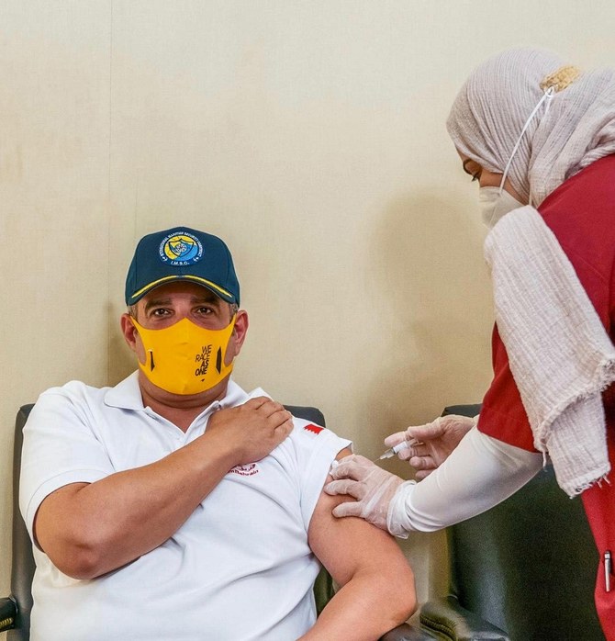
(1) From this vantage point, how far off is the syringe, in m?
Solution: 1.9
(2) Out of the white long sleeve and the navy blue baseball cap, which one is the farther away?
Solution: navy blue baseball cap
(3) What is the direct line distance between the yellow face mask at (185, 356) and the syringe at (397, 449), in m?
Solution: 0.4
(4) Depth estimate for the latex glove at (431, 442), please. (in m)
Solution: 1.9
